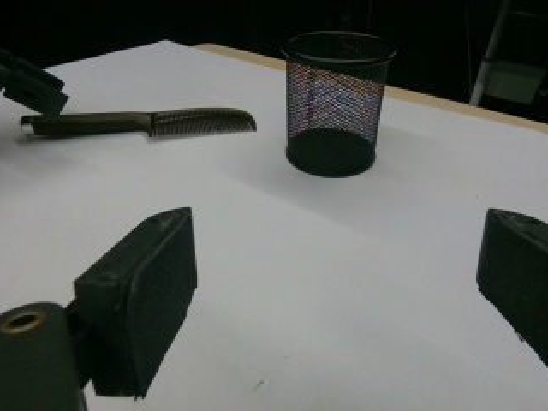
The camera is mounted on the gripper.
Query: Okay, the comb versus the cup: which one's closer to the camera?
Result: cup
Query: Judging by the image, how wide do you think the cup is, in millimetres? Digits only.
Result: 75
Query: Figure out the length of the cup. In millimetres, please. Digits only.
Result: 124
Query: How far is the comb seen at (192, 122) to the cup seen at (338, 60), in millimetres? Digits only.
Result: 179
